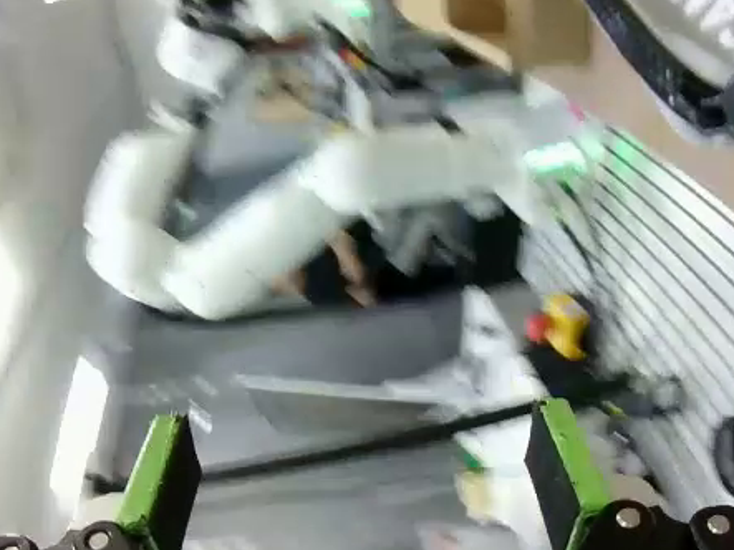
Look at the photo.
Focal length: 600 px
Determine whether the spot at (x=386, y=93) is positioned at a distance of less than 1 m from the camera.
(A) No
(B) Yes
A
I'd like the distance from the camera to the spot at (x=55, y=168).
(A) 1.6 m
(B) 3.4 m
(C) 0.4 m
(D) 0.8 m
B
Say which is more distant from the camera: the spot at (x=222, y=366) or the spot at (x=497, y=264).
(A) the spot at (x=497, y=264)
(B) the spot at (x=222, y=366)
B
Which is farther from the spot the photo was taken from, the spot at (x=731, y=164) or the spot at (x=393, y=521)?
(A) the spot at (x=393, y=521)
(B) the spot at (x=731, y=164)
A
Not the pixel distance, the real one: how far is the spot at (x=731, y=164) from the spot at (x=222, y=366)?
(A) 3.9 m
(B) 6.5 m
A
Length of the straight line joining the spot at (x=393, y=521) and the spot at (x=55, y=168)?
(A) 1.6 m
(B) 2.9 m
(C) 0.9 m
B
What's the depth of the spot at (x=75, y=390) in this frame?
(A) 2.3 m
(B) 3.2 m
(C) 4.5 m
B
